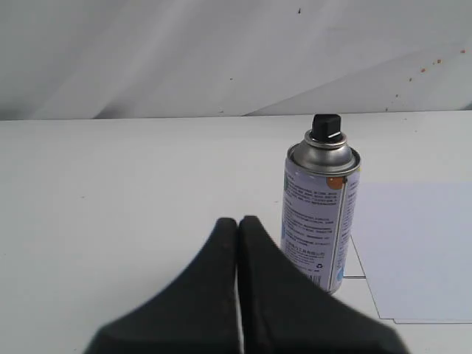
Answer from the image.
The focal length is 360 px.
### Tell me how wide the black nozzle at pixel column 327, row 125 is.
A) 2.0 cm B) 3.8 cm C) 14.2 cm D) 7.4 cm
A)

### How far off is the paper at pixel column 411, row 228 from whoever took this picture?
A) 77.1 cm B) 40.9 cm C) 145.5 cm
B)

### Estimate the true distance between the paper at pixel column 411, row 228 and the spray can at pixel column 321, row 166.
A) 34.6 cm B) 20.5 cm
B)

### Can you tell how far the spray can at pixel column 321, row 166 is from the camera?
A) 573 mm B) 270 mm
B)

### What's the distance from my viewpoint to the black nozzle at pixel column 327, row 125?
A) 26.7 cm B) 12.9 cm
A)

